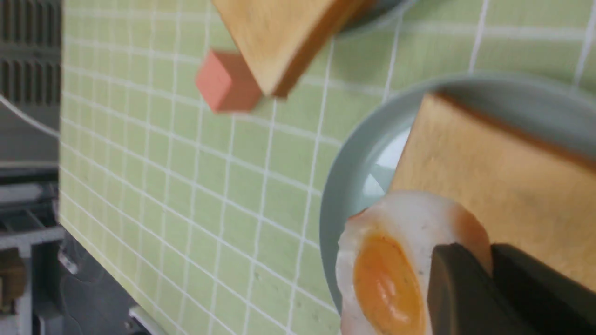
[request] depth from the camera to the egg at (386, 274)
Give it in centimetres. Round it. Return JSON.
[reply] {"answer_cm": 13}
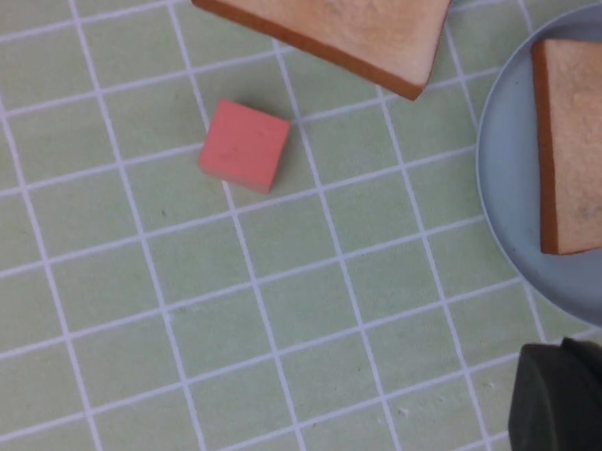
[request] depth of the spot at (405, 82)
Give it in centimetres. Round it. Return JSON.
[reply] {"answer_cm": 29}
